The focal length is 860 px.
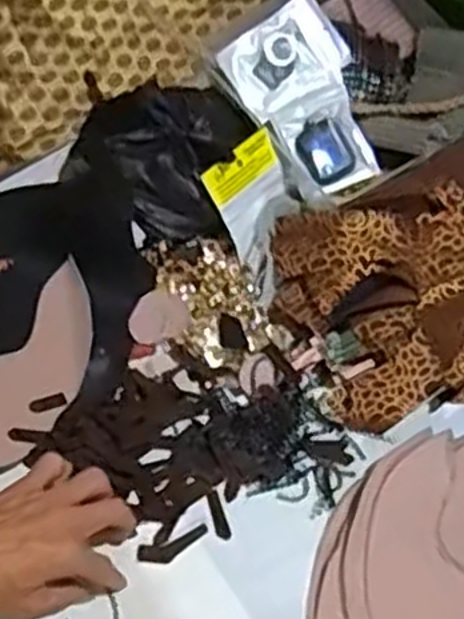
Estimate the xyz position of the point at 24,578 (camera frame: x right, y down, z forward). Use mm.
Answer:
(-135, 175, 543)

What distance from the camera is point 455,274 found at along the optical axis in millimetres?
685

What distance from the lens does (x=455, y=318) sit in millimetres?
667

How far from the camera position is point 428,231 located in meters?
0.699

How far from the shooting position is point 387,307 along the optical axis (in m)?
0.672

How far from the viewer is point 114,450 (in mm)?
662

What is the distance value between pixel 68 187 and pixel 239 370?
21.2 cm

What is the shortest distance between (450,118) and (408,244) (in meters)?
0.127

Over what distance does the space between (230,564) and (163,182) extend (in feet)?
0.997

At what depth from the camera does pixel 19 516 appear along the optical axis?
1.850 feet

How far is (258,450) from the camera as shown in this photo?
0.688 m

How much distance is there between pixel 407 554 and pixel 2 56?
21.67 inches

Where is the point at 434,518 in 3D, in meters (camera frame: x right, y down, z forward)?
(0.157, 0.162, 0.663)

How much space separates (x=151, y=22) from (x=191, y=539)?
0.493 m

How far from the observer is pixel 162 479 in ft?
2.208

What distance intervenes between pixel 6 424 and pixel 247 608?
0.770ft

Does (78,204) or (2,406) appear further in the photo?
(78,204)

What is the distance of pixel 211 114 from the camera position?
29.48 inches

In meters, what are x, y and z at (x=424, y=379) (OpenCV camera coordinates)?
(0.149, 0.055, 0.673)
